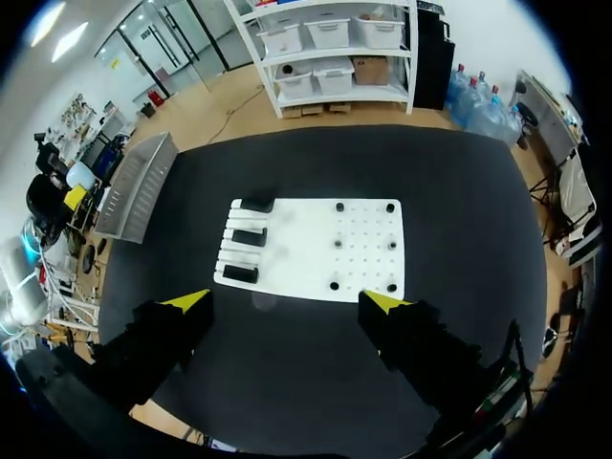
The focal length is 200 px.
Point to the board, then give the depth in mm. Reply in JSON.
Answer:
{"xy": [315, 251], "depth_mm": 294}

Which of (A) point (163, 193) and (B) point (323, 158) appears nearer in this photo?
(B) point (323, 158)

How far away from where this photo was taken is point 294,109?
5.200ft

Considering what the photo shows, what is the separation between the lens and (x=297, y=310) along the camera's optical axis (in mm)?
271

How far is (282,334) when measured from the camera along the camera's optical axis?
0.859 ft

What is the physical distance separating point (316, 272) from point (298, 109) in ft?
5.468

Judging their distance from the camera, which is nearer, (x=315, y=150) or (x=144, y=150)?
(x=315, y=150)

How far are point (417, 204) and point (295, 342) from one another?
285 millimetres

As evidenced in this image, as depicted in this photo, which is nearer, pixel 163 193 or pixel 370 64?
pixel 163 193

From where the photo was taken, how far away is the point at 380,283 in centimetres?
25.1

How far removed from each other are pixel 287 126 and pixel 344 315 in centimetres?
161.5

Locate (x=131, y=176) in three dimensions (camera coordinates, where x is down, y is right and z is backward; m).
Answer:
(-0.167, -0.576, -0.534)

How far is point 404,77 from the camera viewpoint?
1.232m

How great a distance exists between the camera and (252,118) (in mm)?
1750

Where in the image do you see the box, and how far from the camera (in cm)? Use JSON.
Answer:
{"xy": [133, 185], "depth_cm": 54.4}

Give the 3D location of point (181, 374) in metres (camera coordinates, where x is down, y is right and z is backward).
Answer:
(0.288, -0.214, -0.258)

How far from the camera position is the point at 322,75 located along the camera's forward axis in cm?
117.2

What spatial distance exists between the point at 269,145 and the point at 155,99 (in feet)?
13.854

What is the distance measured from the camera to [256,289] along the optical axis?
0.293 m
